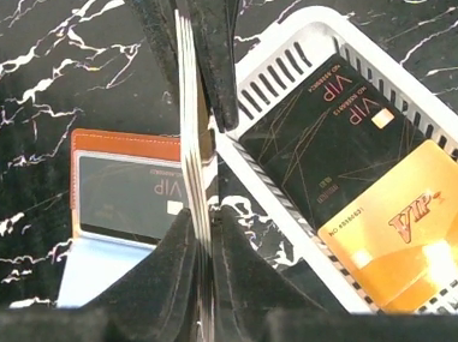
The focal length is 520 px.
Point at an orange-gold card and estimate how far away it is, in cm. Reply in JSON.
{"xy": [424, 222], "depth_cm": 28.9}
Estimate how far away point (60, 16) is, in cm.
43.4
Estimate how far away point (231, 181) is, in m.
0.349
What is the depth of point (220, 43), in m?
0.135
